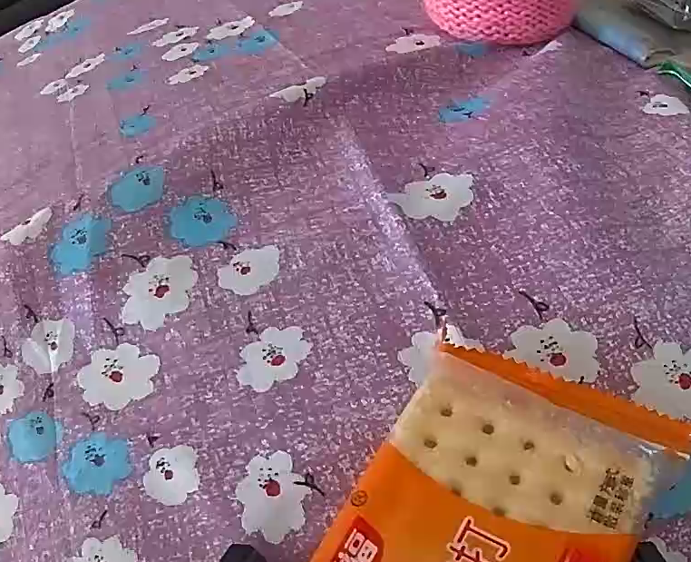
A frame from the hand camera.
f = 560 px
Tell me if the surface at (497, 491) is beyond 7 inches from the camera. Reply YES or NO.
NO
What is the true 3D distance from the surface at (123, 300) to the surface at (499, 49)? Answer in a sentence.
Measured point to point, the surface at (123, 300) and the surface at (499, 49) are 7.7 inches apart.
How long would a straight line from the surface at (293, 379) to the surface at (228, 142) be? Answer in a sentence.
The distance separating the surface at (293, 379) and the surface at (228, 142) is roughly 3.6 inches.
